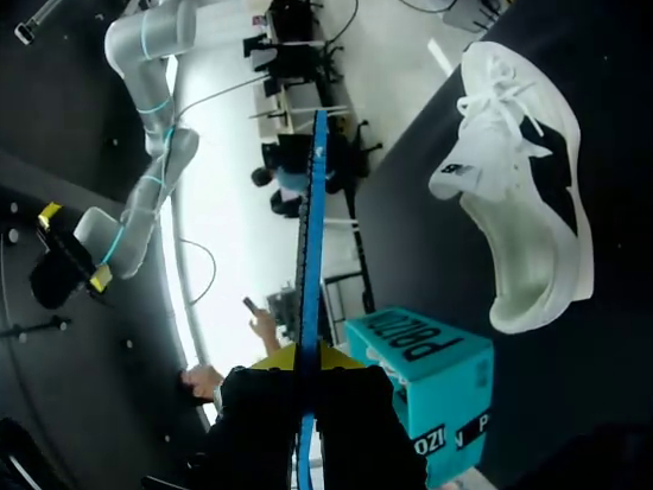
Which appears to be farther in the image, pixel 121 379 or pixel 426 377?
pixel 121 379

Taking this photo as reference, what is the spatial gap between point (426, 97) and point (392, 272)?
1321 millimetres

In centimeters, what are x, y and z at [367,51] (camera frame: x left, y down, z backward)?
(-42.3, -182.8, -183.4)

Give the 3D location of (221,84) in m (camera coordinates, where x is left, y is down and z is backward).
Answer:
(1.643, -2.612, -3.189)

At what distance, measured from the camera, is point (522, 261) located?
183 mm

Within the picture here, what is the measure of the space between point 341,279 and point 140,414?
320.1 cm

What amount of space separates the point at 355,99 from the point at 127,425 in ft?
14.86

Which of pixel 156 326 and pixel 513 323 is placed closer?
pixel 513 323

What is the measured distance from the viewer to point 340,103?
298.5cm

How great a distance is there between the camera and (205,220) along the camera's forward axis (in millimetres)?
3067

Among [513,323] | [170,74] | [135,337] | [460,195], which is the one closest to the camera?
[513,323]

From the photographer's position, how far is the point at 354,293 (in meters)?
3.26

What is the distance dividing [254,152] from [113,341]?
307.9cm

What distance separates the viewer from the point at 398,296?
666 mm

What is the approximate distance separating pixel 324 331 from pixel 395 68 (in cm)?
271.7

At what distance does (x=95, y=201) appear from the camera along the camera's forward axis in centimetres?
175.0

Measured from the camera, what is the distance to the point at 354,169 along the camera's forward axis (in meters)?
2.58

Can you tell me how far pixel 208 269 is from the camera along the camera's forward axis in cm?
302.9

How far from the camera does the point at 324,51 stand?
2.59 m

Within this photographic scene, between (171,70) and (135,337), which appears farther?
(171,70)

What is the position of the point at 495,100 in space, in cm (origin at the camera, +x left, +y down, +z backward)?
(-14.4, -12.1, -14.8)

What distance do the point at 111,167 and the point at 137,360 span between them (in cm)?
265.8

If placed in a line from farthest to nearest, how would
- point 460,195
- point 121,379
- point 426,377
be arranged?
point 121,379 > point 460,195 > point 426,377
